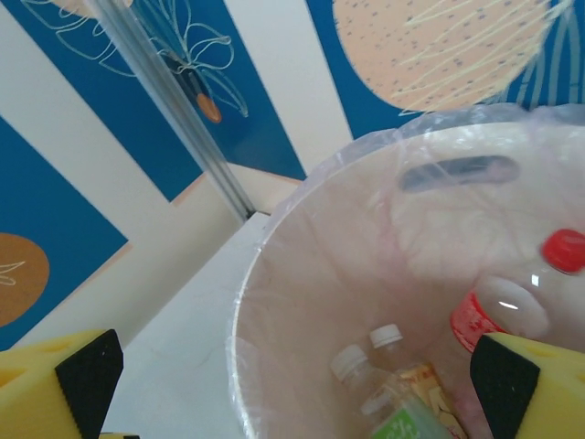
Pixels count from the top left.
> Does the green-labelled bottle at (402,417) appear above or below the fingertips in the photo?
Below
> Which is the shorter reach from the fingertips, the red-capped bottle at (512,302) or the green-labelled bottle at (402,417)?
The green-labelled bottle
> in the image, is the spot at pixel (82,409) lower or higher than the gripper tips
Lower
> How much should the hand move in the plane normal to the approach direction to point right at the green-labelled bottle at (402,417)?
Right by 8.2 cm, then down by 18.1 cm
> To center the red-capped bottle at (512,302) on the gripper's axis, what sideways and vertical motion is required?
Right by 18.5 cm, then down by 12.7 cm
